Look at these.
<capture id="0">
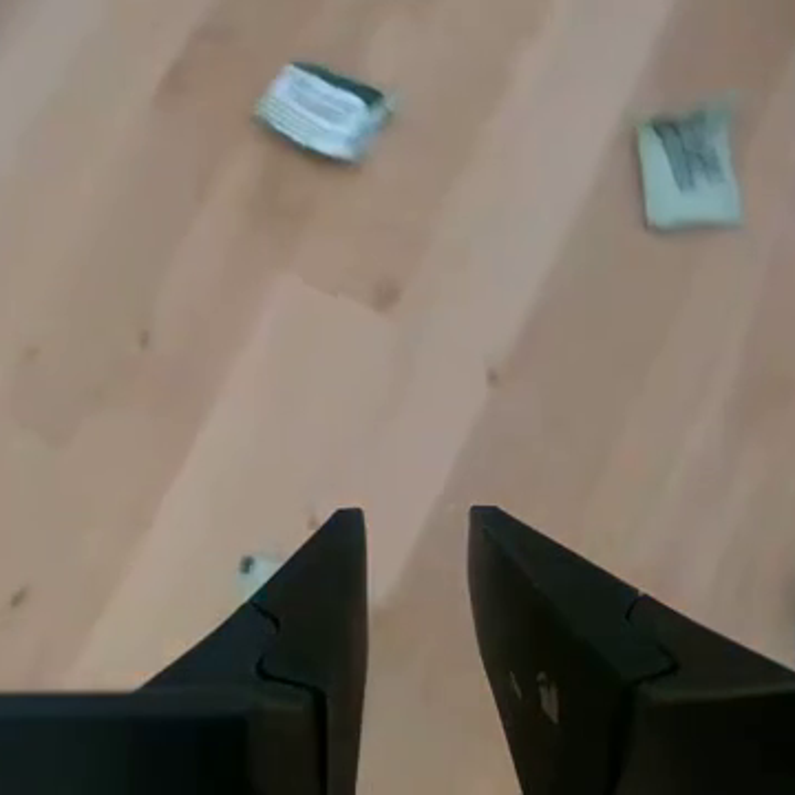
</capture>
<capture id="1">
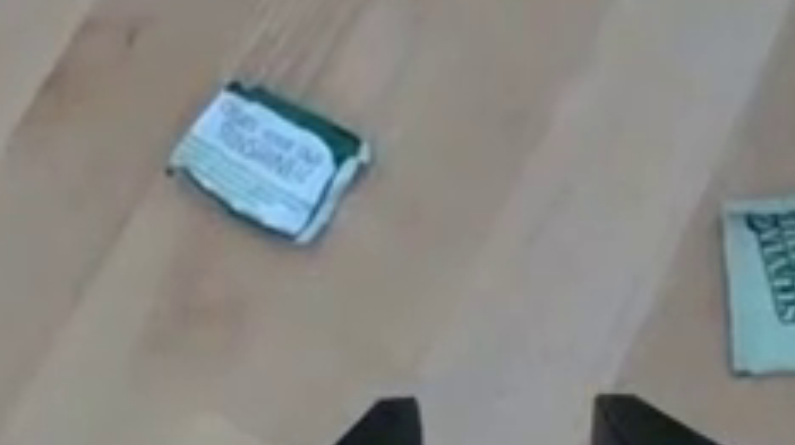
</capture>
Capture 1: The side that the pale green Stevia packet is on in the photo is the left.
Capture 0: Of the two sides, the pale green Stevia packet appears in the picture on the right.
